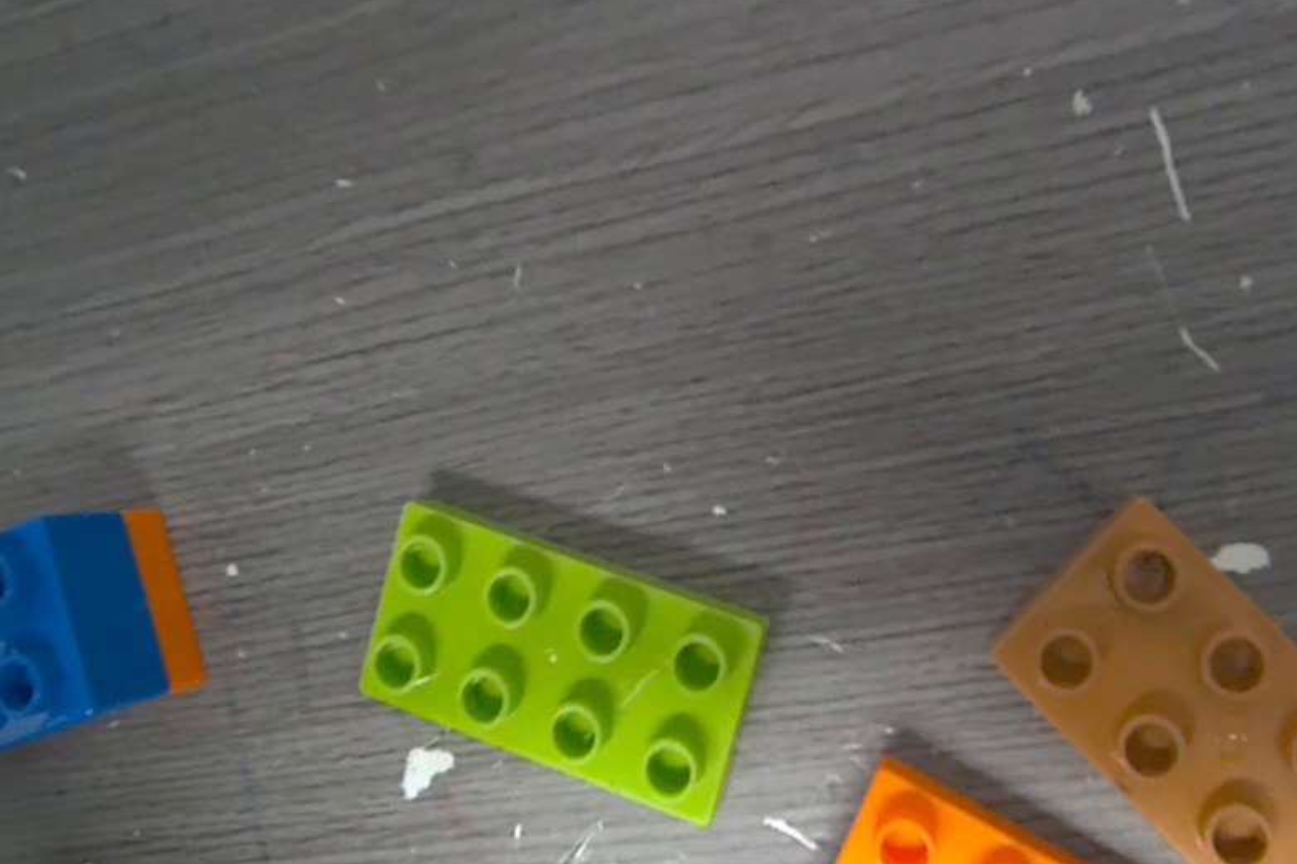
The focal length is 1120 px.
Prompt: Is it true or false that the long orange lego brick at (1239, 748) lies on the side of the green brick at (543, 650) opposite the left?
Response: true

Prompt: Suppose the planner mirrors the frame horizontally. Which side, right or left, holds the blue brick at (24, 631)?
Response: right

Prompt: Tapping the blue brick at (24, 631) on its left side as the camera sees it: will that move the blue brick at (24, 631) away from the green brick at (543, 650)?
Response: no

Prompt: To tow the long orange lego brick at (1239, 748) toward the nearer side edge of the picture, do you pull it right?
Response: yes

